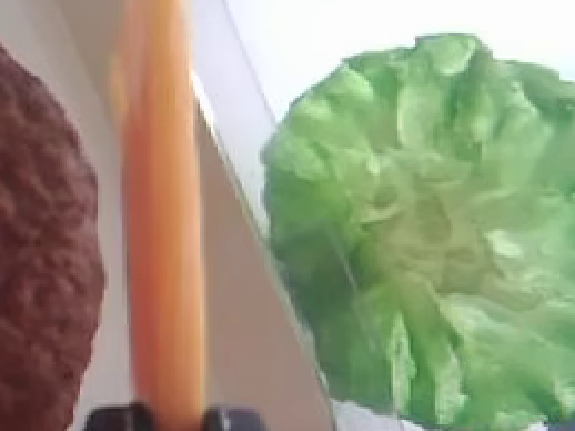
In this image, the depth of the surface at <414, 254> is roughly 30.8 cm.
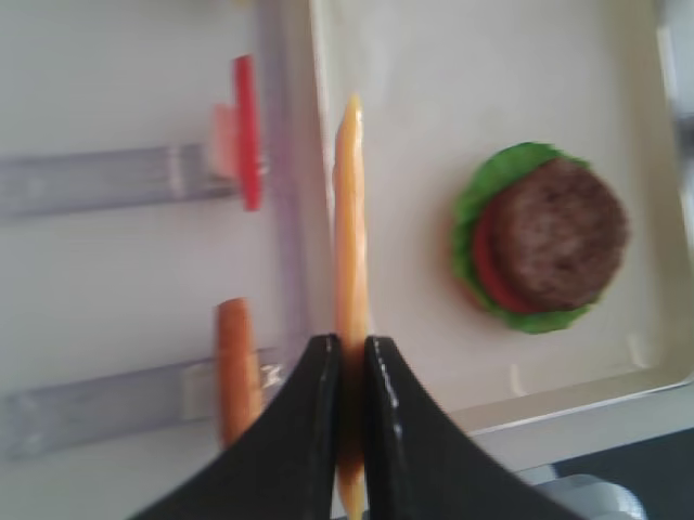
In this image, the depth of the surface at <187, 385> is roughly 30.8 cm.
